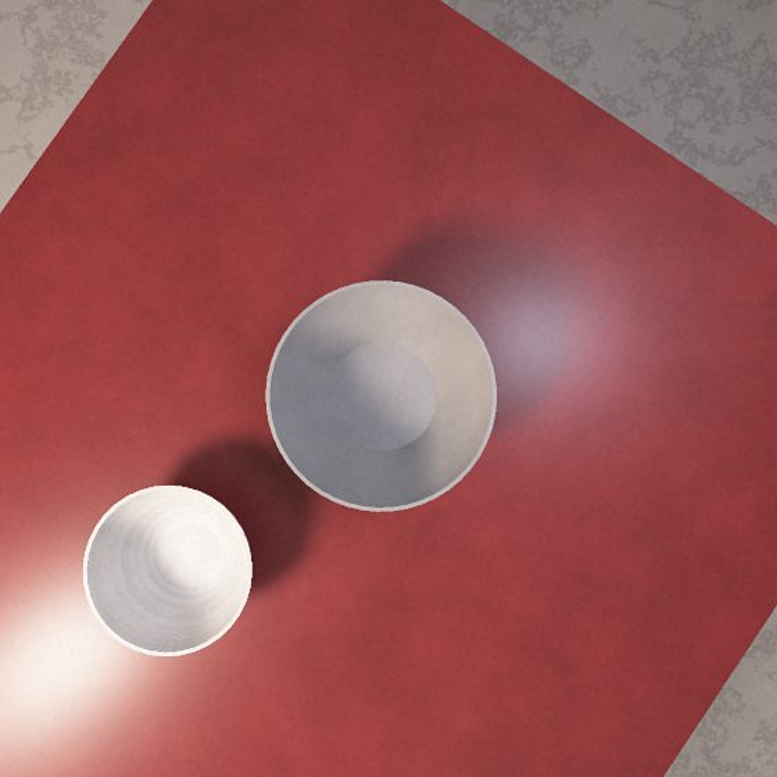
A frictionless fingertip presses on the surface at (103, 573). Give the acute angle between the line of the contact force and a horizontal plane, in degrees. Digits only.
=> 25
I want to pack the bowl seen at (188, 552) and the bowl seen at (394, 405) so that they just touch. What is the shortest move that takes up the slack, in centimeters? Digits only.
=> 6.5
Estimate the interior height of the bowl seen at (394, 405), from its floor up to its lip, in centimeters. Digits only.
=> 5.9
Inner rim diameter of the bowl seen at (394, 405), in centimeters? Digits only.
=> 16.8
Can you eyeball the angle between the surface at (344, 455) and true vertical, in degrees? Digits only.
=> 35
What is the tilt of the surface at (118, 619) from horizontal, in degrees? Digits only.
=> 69
